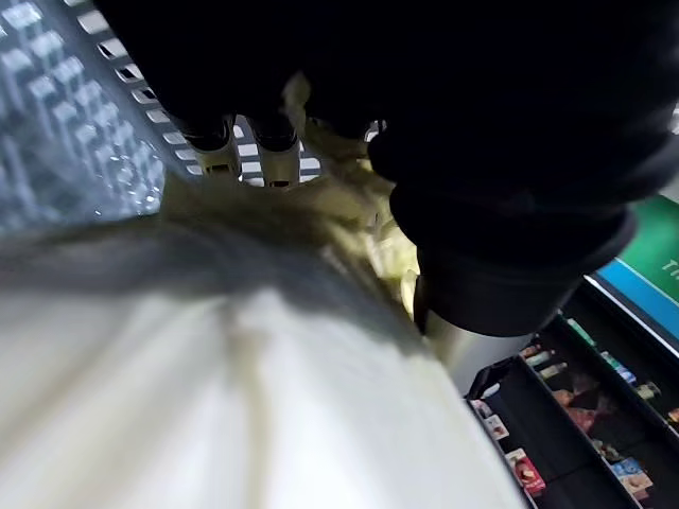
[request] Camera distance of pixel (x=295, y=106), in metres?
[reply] 0.085 m
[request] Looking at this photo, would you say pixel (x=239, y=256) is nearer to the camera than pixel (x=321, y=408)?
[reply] No
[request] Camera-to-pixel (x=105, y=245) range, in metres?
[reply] 0.095 m
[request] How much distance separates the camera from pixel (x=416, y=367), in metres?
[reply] 0.079 m
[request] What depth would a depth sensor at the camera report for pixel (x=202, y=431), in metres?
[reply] 0.064 m
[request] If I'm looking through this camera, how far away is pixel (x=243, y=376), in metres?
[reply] 0.069 m
